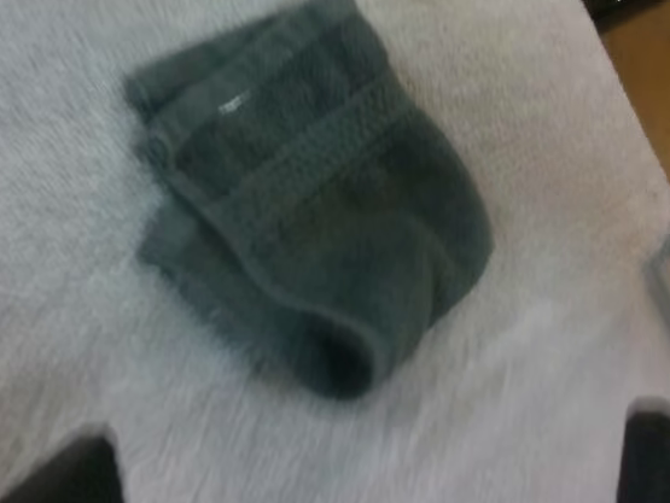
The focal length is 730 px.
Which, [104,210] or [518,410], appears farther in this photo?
[518,410]

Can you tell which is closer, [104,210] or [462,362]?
[104,210]

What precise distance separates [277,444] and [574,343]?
7.45 inches

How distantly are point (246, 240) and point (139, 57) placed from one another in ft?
0.24

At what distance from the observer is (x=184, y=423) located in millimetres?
238

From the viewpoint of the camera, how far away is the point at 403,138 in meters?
0.33

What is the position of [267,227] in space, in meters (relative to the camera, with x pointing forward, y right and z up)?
(0.270, -0.025, 0.009)

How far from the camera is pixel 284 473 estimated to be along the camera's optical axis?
0.845 ft

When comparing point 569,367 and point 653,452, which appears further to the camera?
point 569,367

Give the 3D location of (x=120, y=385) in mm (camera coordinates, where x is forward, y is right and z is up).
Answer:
(228, -67, -42)

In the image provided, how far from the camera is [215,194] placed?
26.1cm

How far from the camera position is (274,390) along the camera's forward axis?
263 millimetres

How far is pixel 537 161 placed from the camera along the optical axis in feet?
1.28

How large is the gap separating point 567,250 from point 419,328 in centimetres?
12.4

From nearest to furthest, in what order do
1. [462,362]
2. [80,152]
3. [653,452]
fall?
1. [653,452]
2. [80,152]
3. [462,362]

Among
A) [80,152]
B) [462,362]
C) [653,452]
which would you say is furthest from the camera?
[462,362]

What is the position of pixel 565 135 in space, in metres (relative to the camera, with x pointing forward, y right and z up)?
(0.411, 0.128, 0.064)

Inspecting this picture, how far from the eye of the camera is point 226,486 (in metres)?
0.24

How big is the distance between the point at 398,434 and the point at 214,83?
154 mm

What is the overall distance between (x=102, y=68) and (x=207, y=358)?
103 mm

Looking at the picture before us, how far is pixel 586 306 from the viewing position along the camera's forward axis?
39.3cm

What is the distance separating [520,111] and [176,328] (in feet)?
0.76

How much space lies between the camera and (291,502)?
257mm
